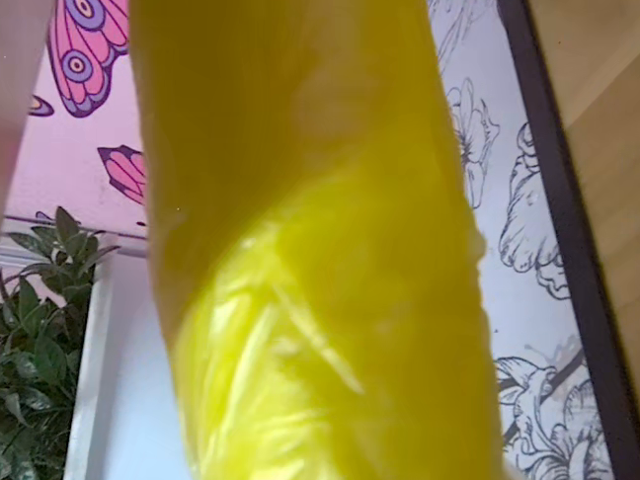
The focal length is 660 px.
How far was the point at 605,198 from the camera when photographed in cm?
19.2

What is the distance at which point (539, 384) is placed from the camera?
0.223m

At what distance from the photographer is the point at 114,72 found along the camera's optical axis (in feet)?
1.717

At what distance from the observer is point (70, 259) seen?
38.8 centimetres

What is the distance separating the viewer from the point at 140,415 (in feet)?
1.166

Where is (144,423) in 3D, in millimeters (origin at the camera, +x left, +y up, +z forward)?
(92, -91, 356)

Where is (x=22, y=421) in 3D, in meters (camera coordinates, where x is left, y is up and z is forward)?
(0.149, -0.085, 0.341)

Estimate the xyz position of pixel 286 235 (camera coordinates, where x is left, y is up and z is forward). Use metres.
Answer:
(0.003, 0.000, 0.072)

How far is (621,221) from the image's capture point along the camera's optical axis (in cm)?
18.4

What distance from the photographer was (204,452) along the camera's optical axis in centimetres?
7.6

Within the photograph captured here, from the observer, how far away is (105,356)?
34.9 cm

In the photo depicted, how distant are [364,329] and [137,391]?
0.309 meters

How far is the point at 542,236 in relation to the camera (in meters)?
0.234
